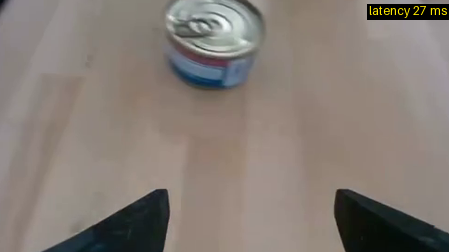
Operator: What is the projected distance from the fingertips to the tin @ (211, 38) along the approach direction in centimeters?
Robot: Around 16.9 cm.
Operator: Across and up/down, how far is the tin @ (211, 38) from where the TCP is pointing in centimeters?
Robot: Left 2.1 cm, then up 5.8 cm.
